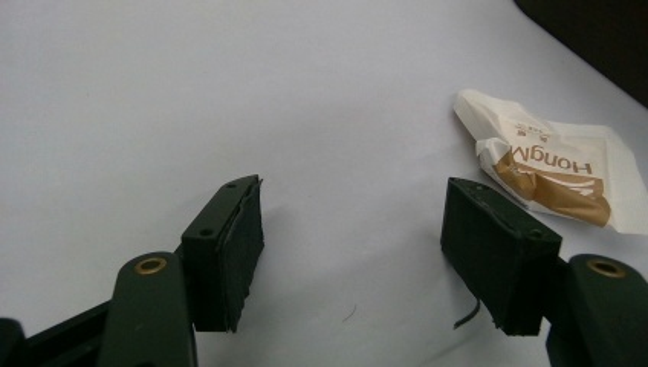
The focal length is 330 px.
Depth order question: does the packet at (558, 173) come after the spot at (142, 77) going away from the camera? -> no
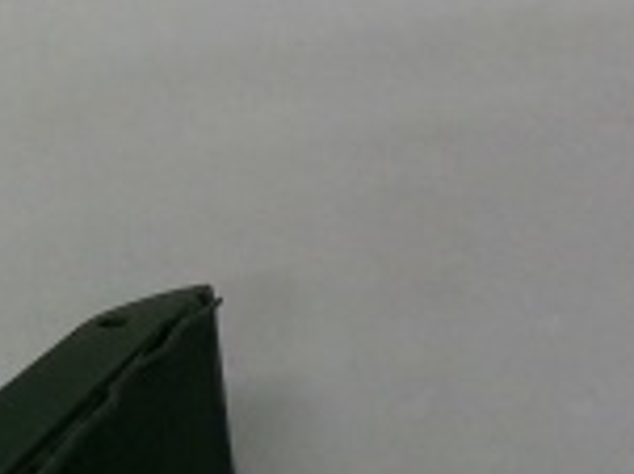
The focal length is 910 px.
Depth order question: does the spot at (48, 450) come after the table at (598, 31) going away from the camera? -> no
